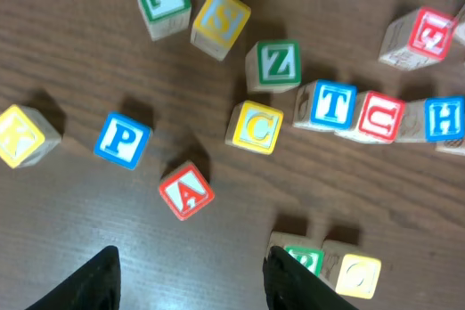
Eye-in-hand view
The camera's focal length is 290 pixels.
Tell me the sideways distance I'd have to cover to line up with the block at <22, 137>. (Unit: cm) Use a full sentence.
To be in line with the block at <22, 137>, the fingertips should slide 10.9 cm to the left.
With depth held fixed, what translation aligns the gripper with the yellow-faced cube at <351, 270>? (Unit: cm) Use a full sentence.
Depth aside, aligning with the yellow-faced cube at <351, 270> needs a move of 11.9 cm to the right and 9.2 cm down.
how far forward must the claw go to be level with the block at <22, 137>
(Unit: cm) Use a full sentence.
Along the gripper's pointing direction, the block at <22, 137> lies ahead of the fingertips by 10.5 cm.
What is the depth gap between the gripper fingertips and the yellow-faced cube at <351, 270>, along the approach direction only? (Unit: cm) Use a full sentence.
Along the gripper's pointing direction, the yellow-faced cube at <351, 270> lies ahead of the fingertips by 8.3 cm.
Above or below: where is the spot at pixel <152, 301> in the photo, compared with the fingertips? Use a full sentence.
The spot at pixel <152, 301> appears below the fingertips in the photo.
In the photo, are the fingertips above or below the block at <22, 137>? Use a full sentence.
The fingertips appear below the block at <22, 137> in the photo.
